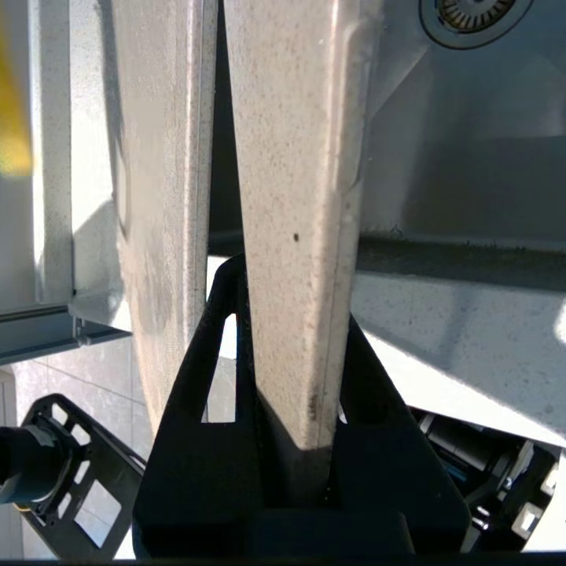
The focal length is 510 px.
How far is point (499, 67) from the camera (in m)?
0.49
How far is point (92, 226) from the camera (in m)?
0.67
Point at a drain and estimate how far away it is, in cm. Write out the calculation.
Position in the image: (456, 32)
Edges: (423, 24), (514, 24)
Apparent size = 514 - 423 = 91 px
Real size ≈ 8.9 cm
Depth = focal length · real size / apparent size = 510 · 8.9 / 91 = 49.9 cm
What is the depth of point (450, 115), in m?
0.53
